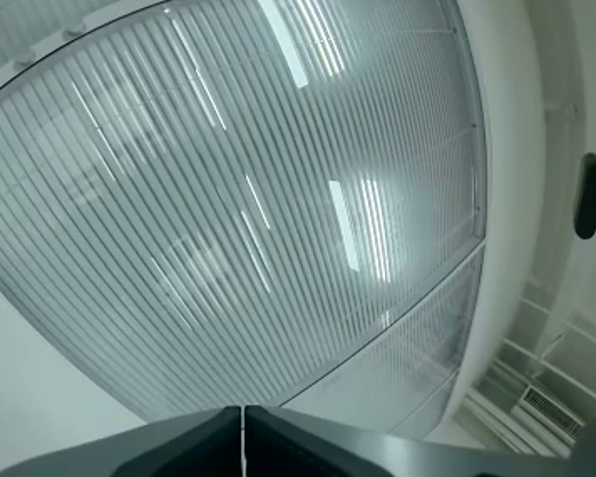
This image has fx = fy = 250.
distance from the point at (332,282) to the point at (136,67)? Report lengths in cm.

68.0 centimetres

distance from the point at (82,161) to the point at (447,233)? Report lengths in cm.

120.0 centimetres

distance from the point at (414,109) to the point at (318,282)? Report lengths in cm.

60.0 centimetres

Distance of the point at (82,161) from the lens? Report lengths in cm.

34.9 centimetres

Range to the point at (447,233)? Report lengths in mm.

1023 millimetres

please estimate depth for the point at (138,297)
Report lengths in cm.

44.5 centimetres

